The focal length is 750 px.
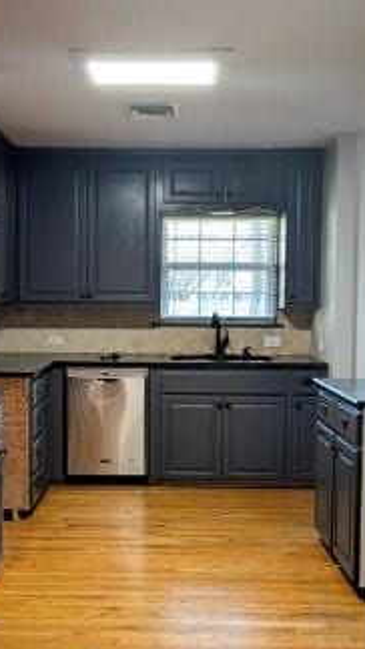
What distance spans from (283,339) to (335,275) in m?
0.90

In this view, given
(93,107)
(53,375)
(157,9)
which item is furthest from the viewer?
(53,375)

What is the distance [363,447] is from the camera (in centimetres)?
335

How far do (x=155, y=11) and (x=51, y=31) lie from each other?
484 millimetres

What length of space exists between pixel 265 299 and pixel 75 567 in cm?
287

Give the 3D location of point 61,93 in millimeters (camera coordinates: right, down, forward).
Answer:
(-663, -1252, 4061)

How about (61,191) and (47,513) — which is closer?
(47,513)

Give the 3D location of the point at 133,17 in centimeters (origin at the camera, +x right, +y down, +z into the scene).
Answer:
(-20, -121, 296)

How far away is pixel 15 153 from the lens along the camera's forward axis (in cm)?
557

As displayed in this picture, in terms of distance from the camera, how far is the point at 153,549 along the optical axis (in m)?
4.03

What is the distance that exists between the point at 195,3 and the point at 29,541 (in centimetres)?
288

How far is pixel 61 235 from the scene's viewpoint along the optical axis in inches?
223

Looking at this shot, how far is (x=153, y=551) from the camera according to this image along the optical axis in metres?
4.00

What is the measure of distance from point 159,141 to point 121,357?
5.40 ft

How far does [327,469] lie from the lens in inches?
157

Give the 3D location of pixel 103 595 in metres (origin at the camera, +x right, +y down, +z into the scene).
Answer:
(-0.37, 1.25, 3.38)

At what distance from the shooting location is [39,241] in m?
5.65

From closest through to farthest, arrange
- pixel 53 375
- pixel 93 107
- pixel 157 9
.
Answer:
pixel 157 9, pixel 93 107, pixel 53 375

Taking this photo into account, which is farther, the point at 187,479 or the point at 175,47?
the point at 187,479

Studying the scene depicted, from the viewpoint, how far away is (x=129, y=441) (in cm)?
536

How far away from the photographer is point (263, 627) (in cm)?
308

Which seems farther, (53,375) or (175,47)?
(53,375)

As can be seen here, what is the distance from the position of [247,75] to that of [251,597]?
2.50 m
